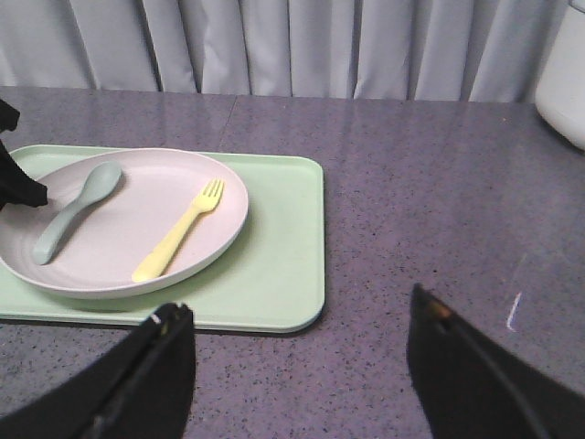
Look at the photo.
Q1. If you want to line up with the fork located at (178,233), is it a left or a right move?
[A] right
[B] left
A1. B

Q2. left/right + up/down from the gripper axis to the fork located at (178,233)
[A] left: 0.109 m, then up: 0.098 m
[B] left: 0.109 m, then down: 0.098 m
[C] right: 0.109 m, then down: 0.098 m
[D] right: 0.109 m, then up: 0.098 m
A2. B

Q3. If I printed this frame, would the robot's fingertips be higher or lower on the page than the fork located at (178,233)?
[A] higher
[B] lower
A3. B

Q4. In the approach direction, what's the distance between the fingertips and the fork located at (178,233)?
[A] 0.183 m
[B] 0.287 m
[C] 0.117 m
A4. B

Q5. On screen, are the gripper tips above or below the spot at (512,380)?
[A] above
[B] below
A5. A

